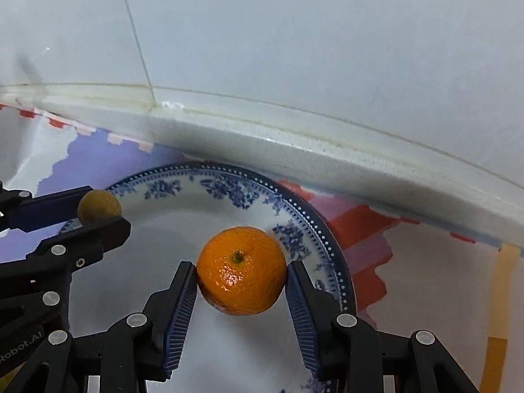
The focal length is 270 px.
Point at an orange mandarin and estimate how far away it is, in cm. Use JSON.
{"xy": [241, 270], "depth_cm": 10.3}
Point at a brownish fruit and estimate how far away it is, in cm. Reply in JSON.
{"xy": [99, 206], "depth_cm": 14.0}
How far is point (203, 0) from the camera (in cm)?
13.2
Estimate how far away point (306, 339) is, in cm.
7.7
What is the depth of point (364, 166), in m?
0.16
